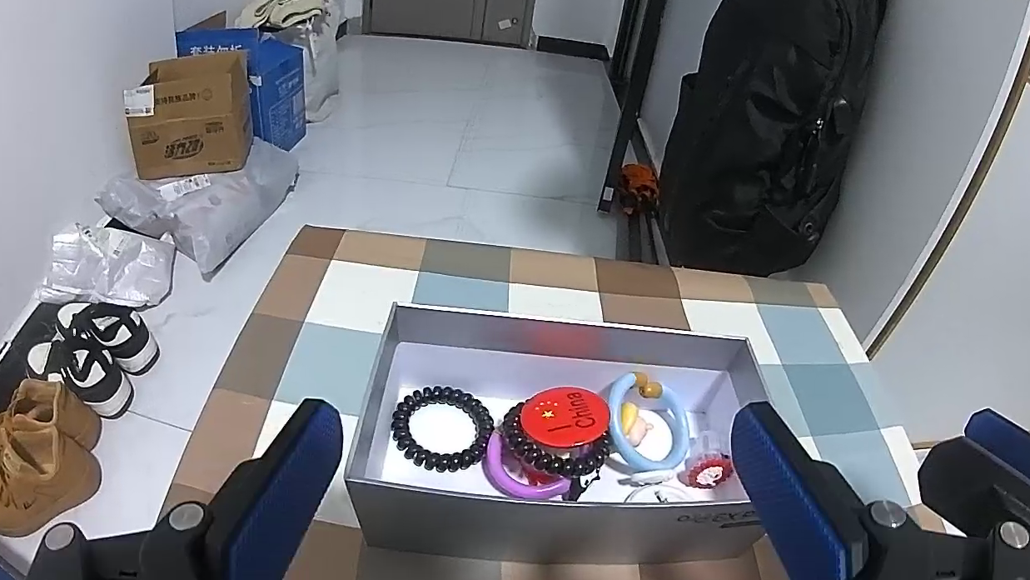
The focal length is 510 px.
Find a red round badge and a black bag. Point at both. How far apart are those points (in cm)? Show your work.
Red round badge: at (560, 416), depth ≈ 23.4 cm
Black bag: at (773, 100), depth ≈ 46.2 cm
Gap in the image plane ≈ 33.5 cm
Depth gap = 46.2 - 23.4 = 22.8 cm
Distance = sqrt(gap in the image plane^2 + depth gap^2) = sqrt(33.5^2 + 22.8^2) = 40.5 cm
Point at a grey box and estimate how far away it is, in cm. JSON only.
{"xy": [500, 359], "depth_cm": 25.8}
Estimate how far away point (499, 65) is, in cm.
210.0
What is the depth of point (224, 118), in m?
0.880
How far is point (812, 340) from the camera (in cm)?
34.9
